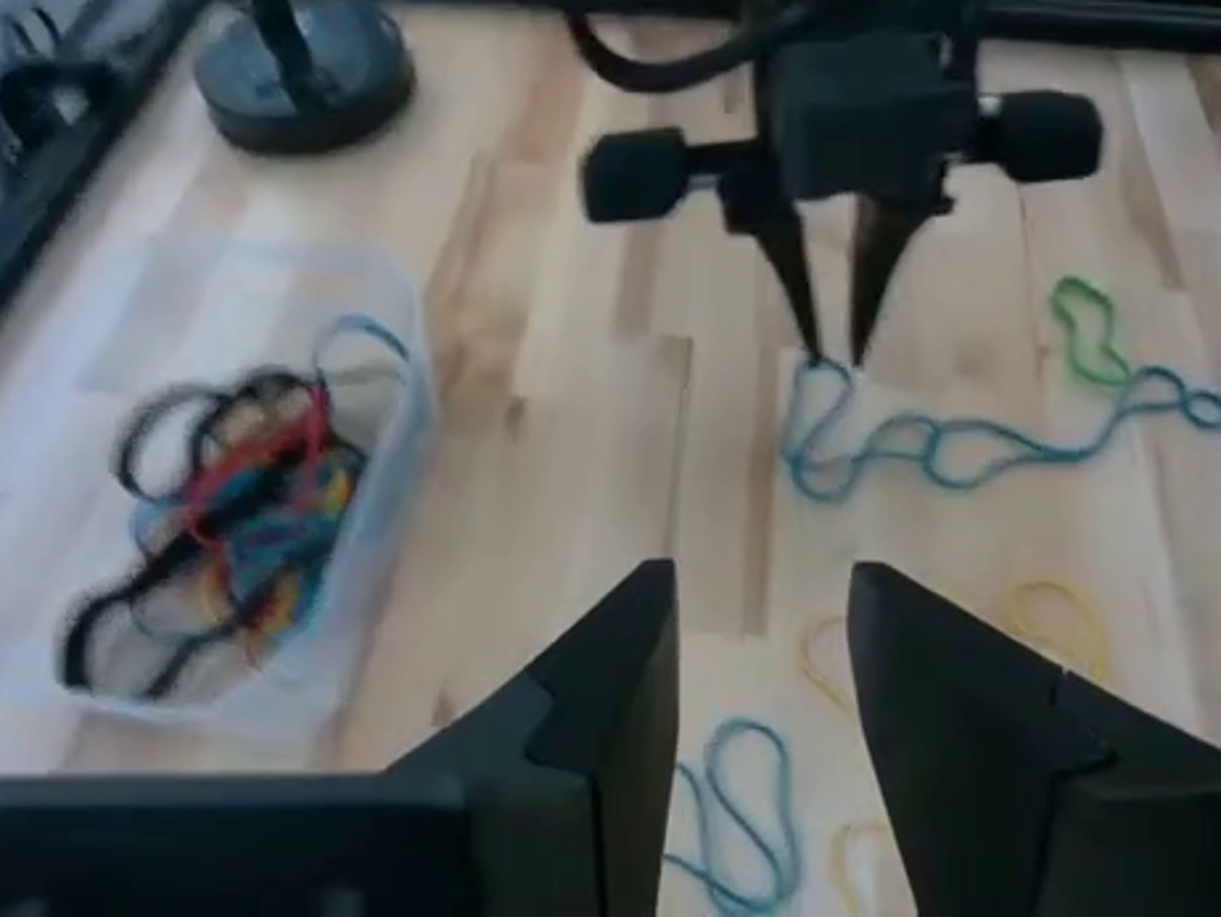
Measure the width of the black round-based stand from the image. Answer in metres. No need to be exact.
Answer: roughly 0.12 m
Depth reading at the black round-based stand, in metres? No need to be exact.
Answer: roughly 0.49 m
